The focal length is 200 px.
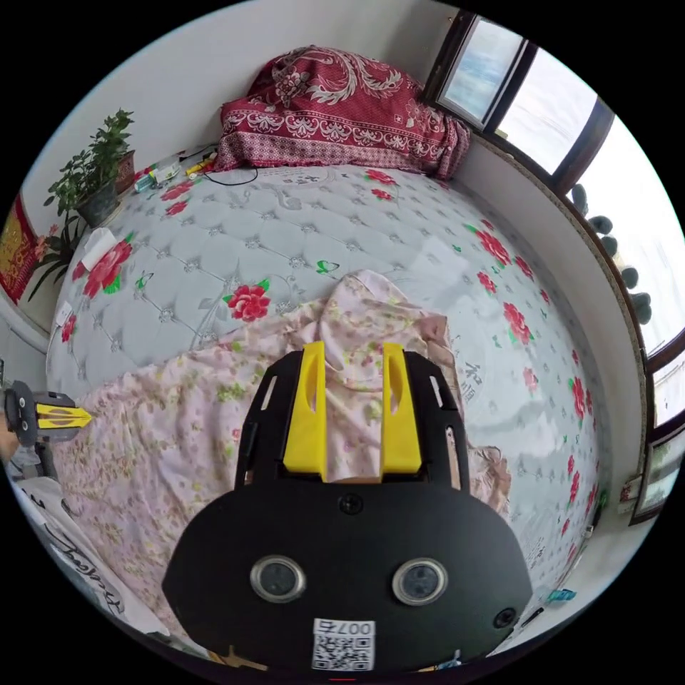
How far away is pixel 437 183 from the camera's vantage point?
30.41 inches

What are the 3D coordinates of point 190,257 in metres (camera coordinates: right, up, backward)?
(-0.341, 0.204, -0.338)

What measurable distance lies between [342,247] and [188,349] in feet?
1.251

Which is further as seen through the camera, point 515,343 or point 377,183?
point 377,183

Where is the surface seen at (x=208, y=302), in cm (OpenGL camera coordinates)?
(-24.9, 8.6, -31.4)

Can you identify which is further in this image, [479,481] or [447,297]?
[447,297]

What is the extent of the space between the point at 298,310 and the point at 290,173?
0.604 metres

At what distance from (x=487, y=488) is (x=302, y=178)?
3.307ft

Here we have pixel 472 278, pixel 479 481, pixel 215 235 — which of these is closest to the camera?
pixel 479 481

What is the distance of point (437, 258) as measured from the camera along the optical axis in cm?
49.4

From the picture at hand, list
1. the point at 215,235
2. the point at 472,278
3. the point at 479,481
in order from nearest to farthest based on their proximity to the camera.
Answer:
the point at 479,481 → the point at 215,235 → the point at 472,278

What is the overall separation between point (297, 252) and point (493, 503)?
0.689m

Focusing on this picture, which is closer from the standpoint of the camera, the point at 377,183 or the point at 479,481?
the point at 479,481

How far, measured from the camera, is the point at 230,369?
10.98 inches

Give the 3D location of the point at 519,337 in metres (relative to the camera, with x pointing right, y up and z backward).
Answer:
(0.533, 0.038, -0.468)

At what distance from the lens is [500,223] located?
767 millimetres

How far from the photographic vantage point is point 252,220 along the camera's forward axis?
41.1cm

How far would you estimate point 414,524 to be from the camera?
38 mm

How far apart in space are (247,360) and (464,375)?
16.13 inches

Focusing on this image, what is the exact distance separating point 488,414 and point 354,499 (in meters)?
0.443

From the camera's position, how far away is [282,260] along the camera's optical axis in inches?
14.94

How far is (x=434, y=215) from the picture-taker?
1.967 feet

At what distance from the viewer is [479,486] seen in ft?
0.948
